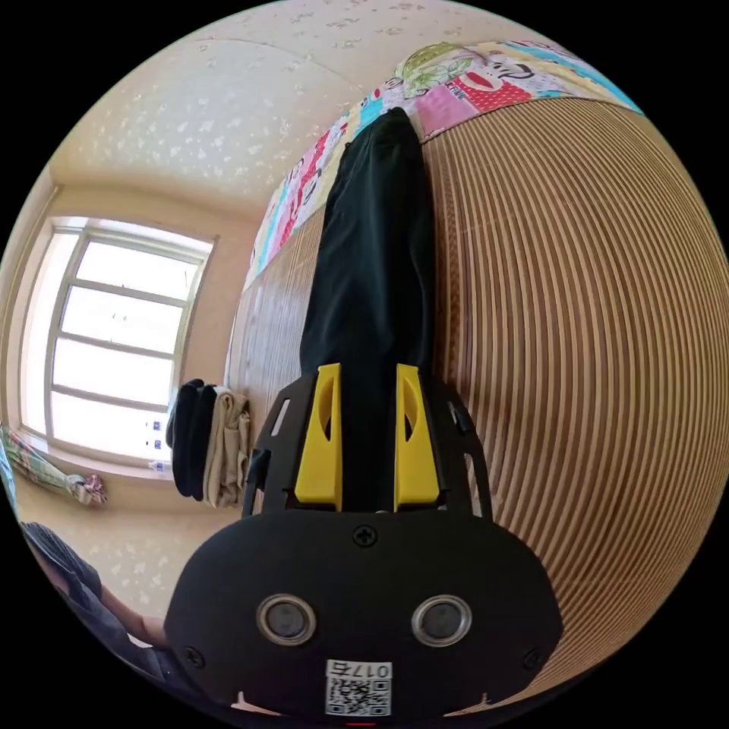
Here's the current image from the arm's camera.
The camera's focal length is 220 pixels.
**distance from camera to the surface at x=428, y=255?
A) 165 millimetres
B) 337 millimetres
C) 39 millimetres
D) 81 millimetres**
A

